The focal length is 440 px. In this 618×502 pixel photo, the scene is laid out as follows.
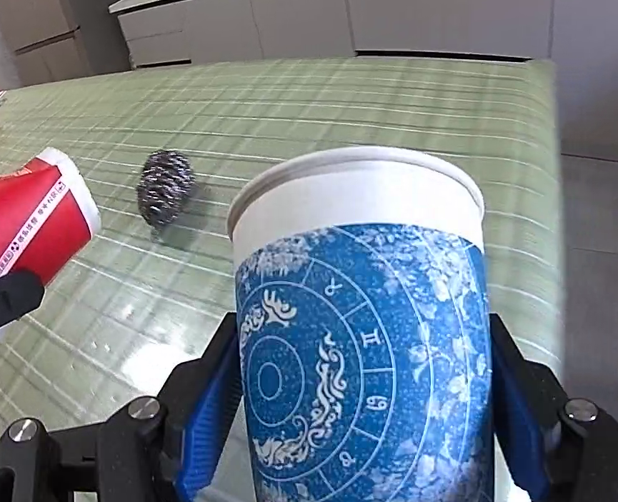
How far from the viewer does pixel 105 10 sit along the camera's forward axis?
1961mm

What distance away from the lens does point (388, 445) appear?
0.240ft

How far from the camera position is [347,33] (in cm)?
156.2

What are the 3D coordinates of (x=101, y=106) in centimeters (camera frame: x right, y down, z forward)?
(-33.1, -21.5, 60.8)

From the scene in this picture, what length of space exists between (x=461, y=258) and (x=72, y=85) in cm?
89.7

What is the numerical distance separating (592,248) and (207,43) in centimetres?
182.4

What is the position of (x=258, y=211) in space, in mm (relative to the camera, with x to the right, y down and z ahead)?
(-11, -9, 98)

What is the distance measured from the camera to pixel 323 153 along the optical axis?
91 mm

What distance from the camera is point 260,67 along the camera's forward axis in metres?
0.565

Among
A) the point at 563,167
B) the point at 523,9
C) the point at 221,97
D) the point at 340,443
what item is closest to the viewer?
the point at 340,443

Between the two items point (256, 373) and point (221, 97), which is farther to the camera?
point (221, 97)

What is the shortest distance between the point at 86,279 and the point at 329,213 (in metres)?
0.313

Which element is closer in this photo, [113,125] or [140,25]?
[113,125]

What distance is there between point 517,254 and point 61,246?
0.261 m

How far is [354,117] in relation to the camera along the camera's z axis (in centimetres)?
41.9

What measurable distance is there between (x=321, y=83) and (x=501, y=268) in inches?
12.99

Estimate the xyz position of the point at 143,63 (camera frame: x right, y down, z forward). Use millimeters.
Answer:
(-919, -979, 2091)

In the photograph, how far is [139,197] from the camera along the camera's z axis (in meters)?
0.344

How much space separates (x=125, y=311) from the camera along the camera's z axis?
30.0 centimetres

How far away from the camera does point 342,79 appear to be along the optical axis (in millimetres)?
486

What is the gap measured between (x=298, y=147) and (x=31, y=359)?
0.982 feet

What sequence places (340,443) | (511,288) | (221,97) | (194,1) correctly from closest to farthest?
(340,443) → (511,288) → (221,97) → (194,1)

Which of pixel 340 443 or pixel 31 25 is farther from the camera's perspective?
pixel 31 25
